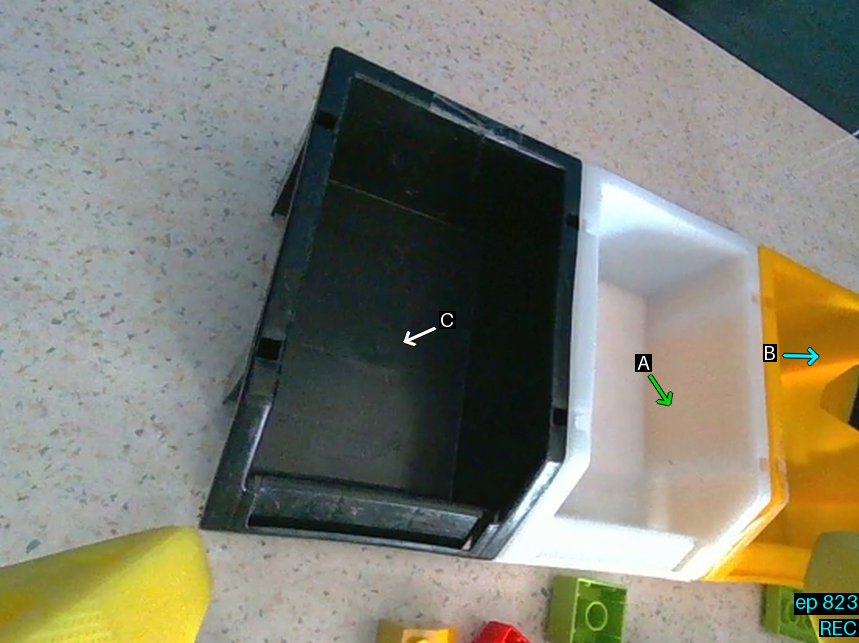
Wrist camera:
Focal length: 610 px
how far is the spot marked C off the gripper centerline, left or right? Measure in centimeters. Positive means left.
5.0
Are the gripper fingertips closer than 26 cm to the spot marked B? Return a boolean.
false
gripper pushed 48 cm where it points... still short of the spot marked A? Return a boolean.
false
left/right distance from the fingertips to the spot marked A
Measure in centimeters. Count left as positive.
-9.4
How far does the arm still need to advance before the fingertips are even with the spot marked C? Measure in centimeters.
19.7
